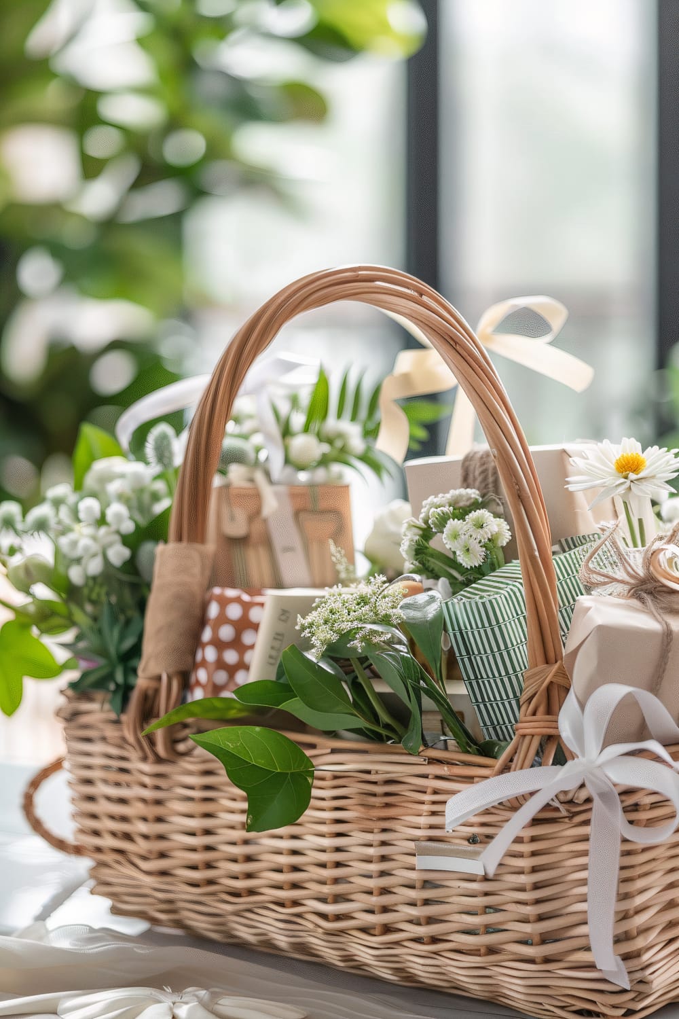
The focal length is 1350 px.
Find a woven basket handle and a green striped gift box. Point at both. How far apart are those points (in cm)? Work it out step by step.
Woven basket handle: pixel (493, 429), depth ≈ 72.8 cm
Green striped gift box: pixel (505, 637), depth ≈ 72.3 cm
Offset across the image ≈ 11.1 cm
Depth offset = 72.8 - 72.3 = 0.5 cm
Distance = sqrt(offset across the image^2 + depth offset^2) = sqrt(11.1^2 + 0.5^2) = 11.1 cm
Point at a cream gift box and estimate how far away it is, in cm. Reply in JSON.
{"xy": [550, 482], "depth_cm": 83.0}
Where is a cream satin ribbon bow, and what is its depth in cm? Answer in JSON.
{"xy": [442, 379], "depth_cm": 93.2}
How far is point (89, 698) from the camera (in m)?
0.87
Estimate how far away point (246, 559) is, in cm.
93.4
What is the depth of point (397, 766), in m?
0.73
